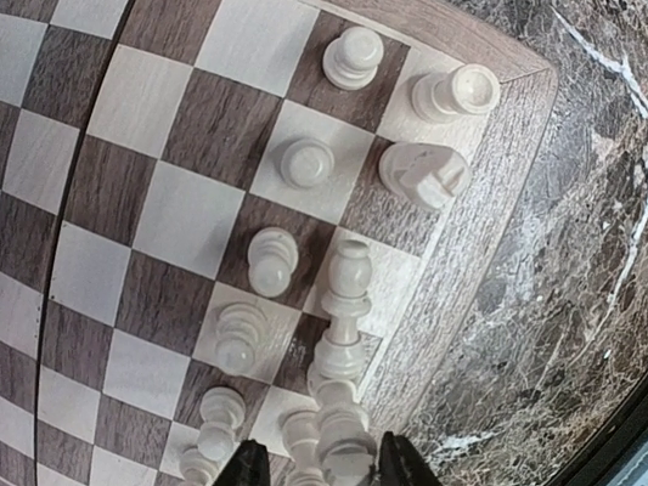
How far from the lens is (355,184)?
12.7cm

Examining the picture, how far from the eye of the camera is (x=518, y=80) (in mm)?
123

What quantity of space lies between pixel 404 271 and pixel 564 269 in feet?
0.288

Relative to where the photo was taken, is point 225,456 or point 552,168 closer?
point 225,456

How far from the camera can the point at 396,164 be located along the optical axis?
0.115 metres

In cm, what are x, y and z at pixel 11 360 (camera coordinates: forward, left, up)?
(13.3, 12.7, -4.9)

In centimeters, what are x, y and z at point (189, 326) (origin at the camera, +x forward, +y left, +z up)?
(13.4, 4.5, -2.8)

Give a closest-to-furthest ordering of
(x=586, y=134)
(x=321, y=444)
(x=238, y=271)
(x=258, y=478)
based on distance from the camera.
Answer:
1. (x=258, y=478)
2. (x=321, y=444)
3. (x=238, y=271)
4. (x=586, y=134)

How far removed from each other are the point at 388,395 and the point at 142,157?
11.8cm

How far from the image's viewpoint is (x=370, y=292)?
0.135 meters

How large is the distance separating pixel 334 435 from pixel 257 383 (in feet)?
0.159

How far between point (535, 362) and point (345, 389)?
10.7 cm

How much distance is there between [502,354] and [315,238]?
0.108 metres

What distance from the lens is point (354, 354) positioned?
0.416ft

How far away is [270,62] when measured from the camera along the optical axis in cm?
11.7

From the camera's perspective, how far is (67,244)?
124 millimetres

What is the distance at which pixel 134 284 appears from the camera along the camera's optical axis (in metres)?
0.129

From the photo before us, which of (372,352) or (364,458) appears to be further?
(372,352)

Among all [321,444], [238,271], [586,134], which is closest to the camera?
[321,444]

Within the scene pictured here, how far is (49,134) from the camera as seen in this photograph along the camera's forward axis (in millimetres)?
115

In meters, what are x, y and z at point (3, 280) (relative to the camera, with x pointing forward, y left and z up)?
(0.125, 0.121, -0.015)

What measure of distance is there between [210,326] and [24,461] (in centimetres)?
13.1

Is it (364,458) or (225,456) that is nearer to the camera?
(364,458)
